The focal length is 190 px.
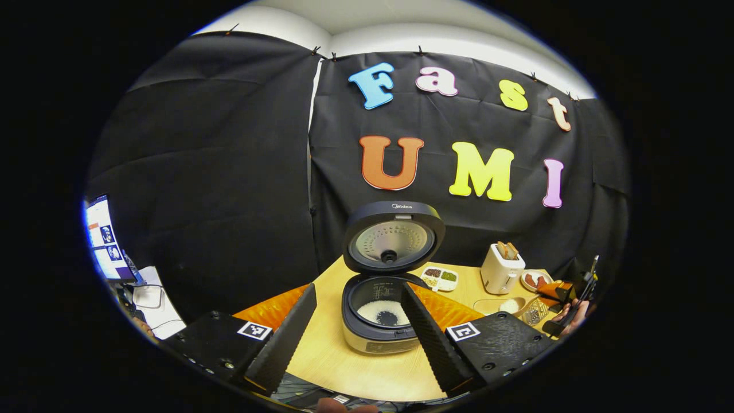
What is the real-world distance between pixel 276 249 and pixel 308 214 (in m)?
0.31

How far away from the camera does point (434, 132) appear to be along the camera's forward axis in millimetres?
783

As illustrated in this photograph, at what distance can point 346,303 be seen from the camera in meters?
0.36

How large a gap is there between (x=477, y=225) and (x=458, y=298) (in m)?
0.43

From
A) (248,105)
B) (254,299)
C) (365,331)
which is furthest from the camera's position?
(254,299)

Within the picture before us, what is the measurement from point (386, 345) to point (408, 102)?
3.548 ft

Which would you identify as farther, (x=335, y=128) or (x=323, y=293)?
(x=335, y=128)

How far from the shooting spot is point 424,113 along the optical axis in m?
0.78

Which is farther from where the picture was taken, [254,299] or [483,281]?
[254,299]

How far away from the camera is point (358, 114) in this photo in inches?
34.86

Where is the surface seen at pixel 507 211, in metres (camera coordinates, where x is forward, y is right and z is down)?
(0.700, 0.697, 0.017)

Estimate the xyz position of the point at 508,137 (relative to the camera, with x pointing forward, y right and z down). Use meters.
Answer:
(0.646, 0.733, -0.410)

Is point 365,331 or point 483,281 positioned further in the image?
point 483,281

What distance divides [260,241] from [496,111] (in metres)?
1.42

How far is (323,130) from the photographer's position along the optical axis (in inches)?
36.71

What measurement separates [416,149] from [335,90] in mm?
635

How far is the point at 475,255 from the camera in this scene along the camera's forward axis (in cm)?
78.7

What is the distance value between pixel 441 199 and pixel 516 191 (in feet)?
1.35

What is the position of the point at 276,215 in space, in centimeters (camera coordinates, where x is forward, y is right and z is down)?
(85.0, -44.8, 4.4)

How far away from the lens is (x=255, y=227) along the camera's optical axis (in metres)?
0.74

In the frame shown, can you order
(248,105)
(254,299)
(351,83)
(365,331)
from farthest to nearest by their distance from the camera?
(351,83)
(254,299)
(248,105)
(365,331)

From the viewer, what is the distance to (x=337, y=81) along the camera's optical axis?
85.0cm

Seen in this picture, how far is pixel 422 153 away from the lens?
82.4 cm
